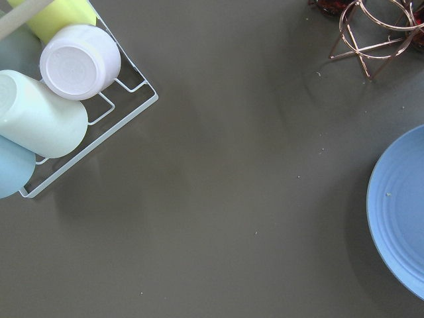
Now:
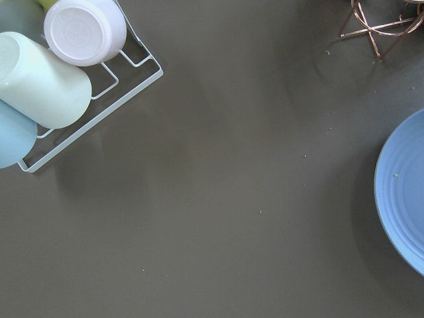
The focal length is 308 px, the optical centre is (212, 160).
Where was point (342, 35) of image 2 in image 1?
[332, 57]
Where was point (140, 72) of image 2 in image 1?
[136, 97]
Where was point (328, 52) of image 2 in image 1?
[319, 74]
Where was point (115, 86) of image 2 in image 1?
[111, 111]
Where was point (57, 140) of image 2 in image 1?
[56, 165]
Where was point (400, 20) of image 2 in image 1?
[389, 41]
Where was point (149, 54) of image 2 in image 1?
[144, 79]
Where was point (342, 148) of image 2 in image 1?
[335, 168]
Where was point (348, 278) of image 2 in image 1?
[344, 298]
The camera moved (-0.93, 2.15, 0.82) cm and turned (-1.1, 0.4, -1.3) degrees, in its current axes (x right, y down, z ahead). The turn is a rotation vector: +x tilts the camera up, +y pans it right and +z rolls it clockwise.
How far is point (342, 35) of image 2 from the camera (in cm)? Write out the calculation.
Match in image 1: (332, 57)
Lens distortion: small
Corrected for the turn = (332, 57) rotated by (1.1, -0.4, 1.3) degrees = (333, 53)
Shift in y = 53 - 35 = 18 px
Pixels from centre = 53 - 160 = -107 px
Depth = (focal length * move down - pixels from centre * move ahead) / shift = (308 * 2.15 - (-107) * 0.82) / 18 = (662.2 - (-87.74)) / 18 = 749.94 / 18 = 41.7 cm
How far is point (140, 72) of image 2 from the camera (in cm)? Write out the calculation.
Match in image 1: (136, 97)
Lens distortion: small
Corrected for the turn = (136, 97) rotated by (1.1, -0.4, 1.3) degrees = (135, 89)
Shift in y = 89 - 72 = 17 px
Pixels from centre = 89 - 160 = -71 px
Depth = (focal length * move down - pixels from centre * move ahead) / shift = (308 * 2.15 - (-71) * 0.82) / 17 = (662.2 - (-58.22)) / 17 = 720.42 / 17 = 42.4 cm
